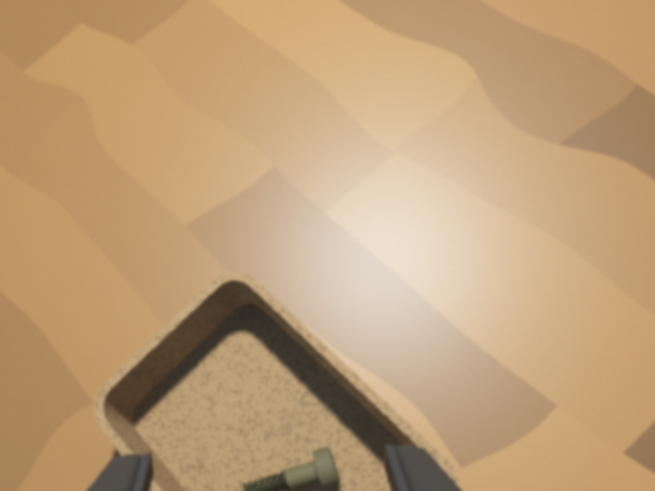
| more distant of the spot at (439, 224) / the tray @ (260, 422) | The spot at (439, 224) |
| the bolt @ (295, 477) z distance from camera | 222 mm |
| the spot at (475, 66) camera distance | 316 mm |
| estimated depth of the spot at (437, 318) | 261 mm |
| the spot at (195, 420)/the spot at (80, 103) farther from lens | The spot at (80, 103) |
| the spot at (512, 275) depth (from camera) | 267 mm |
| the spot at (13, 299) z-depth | 280 mm |
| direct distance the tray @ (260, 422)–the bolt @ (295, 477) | 31 mm |
